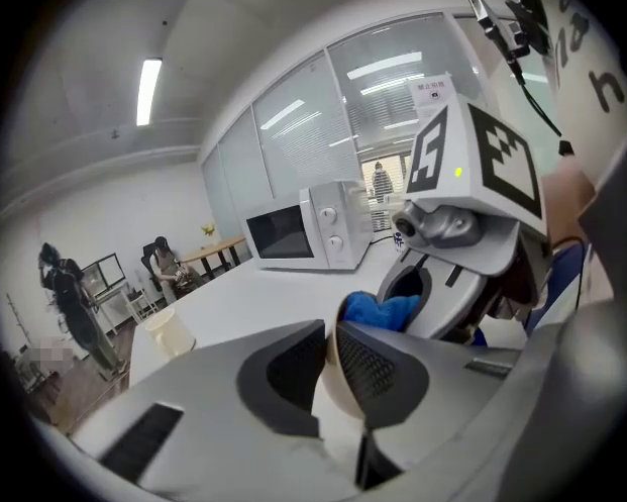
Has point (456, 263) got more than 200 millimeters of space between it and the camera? Nope
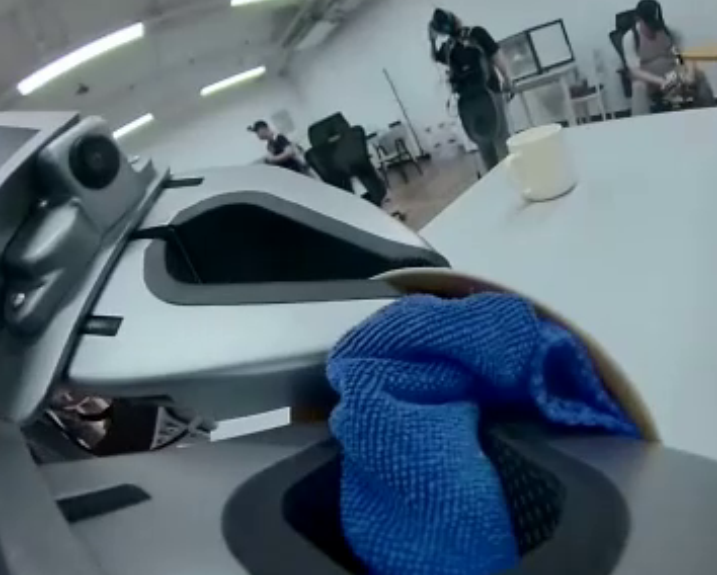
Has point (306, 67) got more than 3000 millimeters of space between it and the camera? Yep
